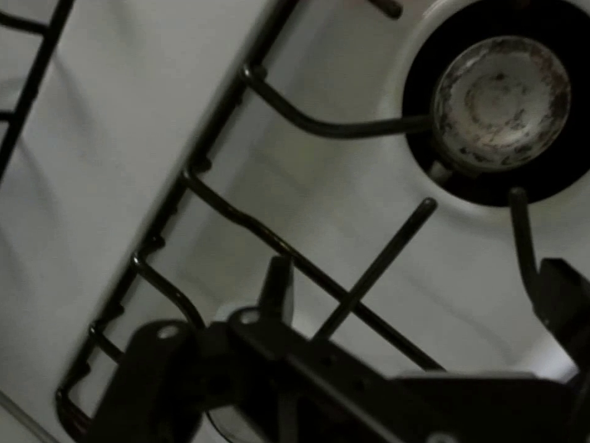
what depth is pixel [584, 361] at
approx. 12.4 cm
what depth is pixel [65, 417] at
approx. 33.4 cm
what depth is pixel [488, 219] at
approx. 23.3 cm
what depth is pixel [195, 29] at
approx. 23.3 cm
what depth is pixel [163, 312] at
approx. 30.7 cm
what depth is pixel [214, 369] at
approx. 11.4 cm
